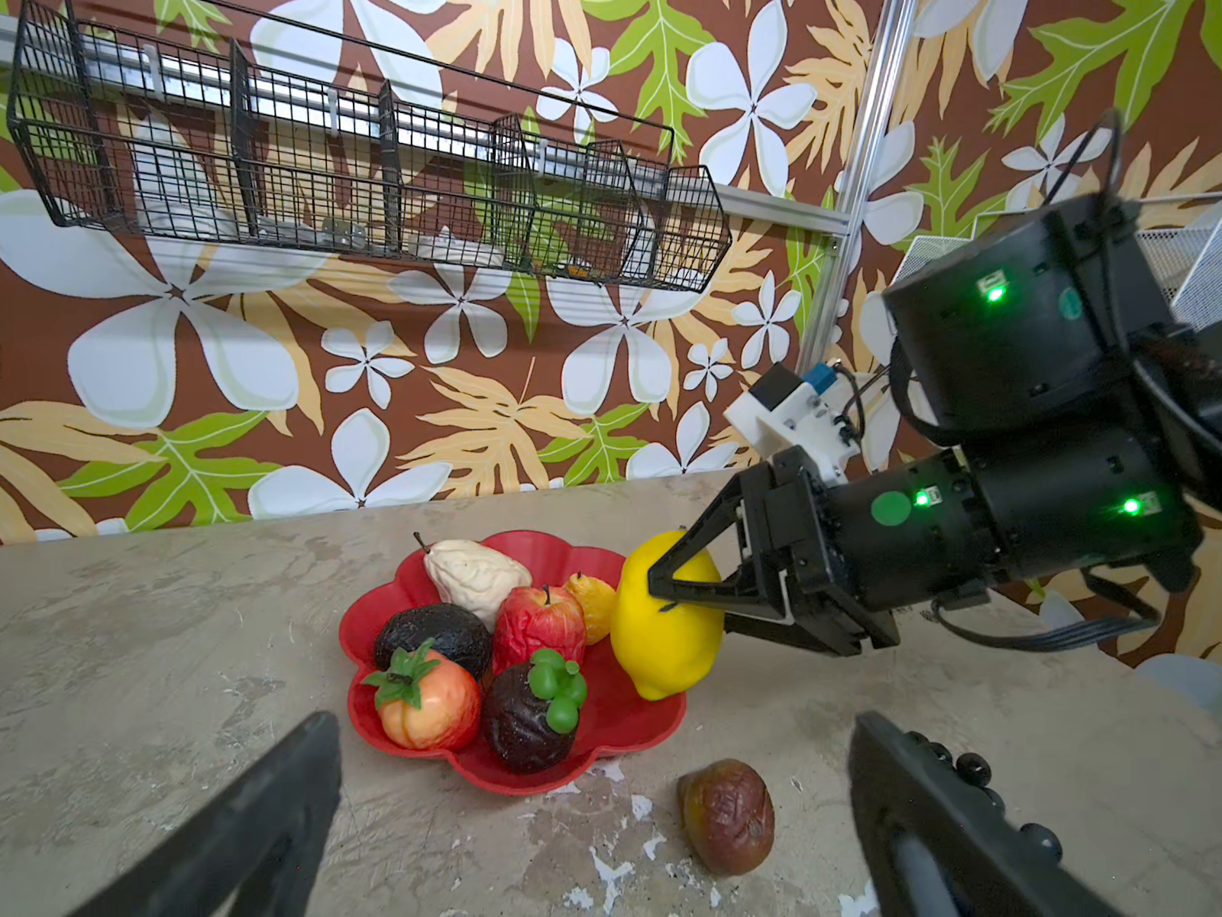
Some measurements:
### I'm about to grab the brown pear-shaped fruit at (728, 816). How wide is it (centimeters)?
5.0

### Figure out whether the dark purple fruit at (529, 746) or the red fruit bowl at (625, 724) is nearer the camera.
dark purple fruit

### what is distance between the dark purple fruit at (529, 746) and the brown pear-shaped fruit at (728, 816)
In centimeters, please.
11.6

